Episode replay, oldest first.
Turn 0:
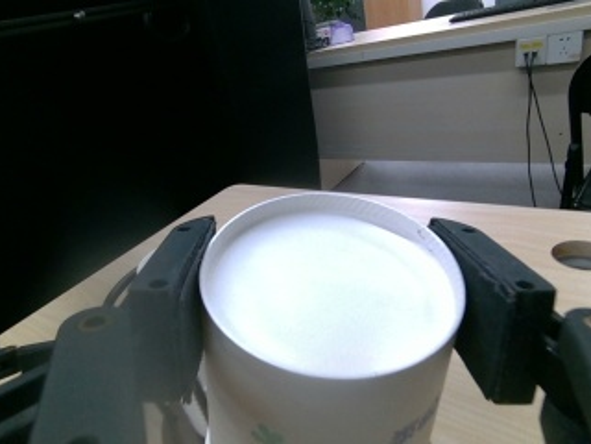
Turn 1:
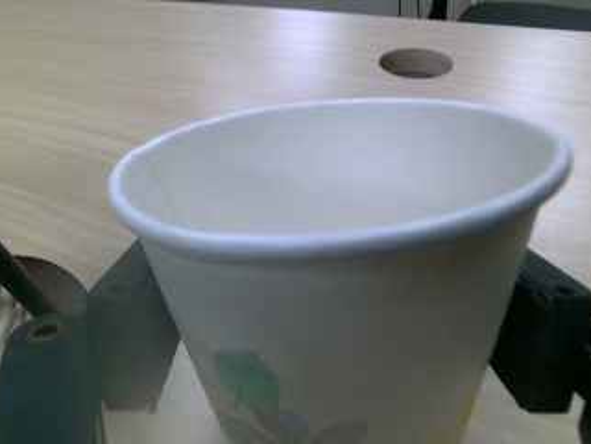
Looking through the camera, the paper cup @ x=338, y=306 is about 4.9 cm away.
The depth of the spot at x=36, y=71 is 30.2 cm.
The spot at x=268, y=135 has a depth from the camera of 9.4 cm.
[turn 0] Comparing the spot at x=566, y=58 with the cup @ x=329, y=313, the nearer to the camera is the cup @ x=329, y=313.
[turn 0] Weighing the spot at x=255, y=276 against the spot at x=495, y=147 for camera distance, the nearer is the spot at x=255, y=276.
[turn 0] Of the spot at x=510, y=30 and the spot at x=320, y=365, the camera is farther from the spot at x=510, y=30.
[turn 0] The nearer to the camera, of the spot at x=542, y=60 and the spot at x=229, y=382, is the spot at x=229, y=382.
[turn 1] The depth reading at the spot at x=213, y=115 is 24.2 cm.
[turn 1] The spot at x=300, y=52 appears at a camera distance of 29.9 cm.
